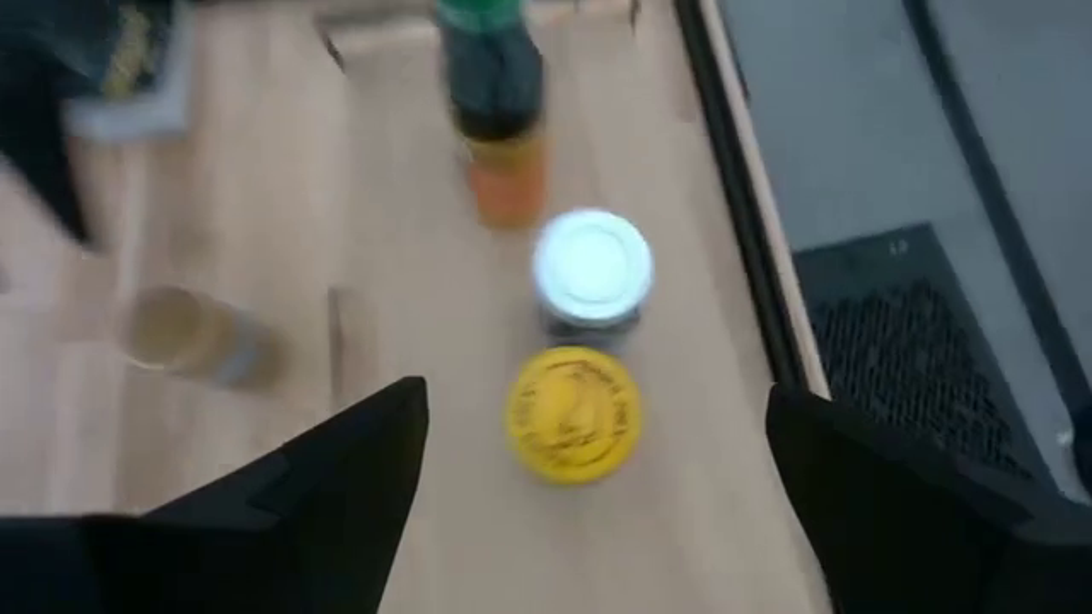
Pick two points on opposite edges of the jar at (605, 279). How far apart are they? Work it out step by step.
True size: about 4.4 cm
Endpoints: (534, 279), (652, 279)
Apparent size = 652 - 534 = 118 px
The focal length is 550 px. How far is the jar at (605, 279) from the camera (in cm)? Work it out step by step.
Distance from the camera = focal length * true size / apparent size = 550 * 4.4 / 118 = 20.5 cm
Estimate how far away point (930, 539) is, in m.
0.067
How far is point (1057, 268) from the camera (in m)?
1.289
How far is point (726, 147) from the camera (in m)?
0.487
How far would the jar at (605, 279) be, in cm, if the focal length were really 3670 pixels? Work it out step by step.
Distance from the camera = focal length * true size / apparent size = 3670 * 4.4 / 118 = 136.8 cm
